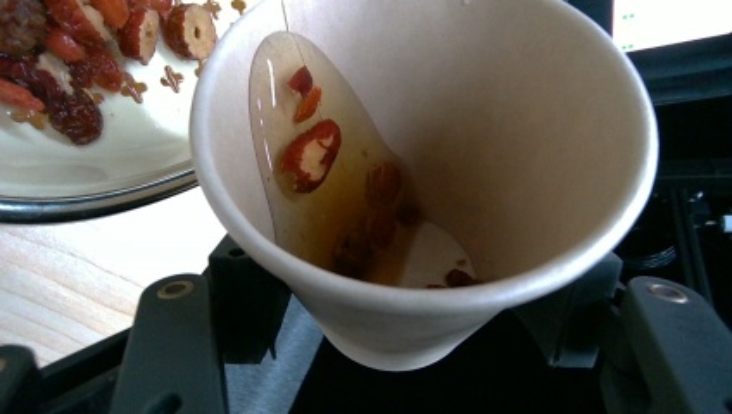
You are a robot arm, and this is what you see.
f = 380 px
[INFO] range the surface at (634, 97) to the surface at (97, 363): 10.3 cm
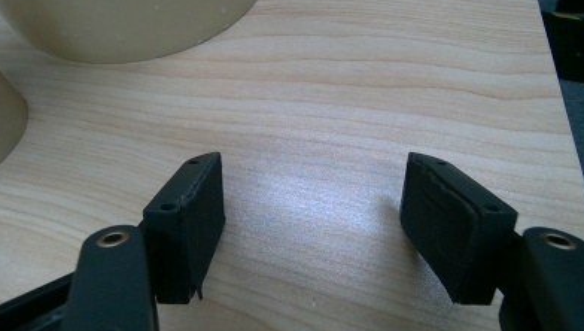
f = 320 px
[INFO] range the surface at (568, 158) to the surface at (565, 38): 112.7 cm
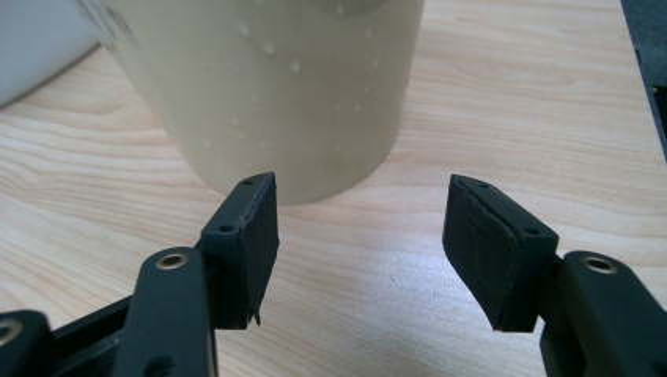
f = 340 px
[INFO] range the surface at (362, 223) to the surface at (36, 139): 22.0 cm
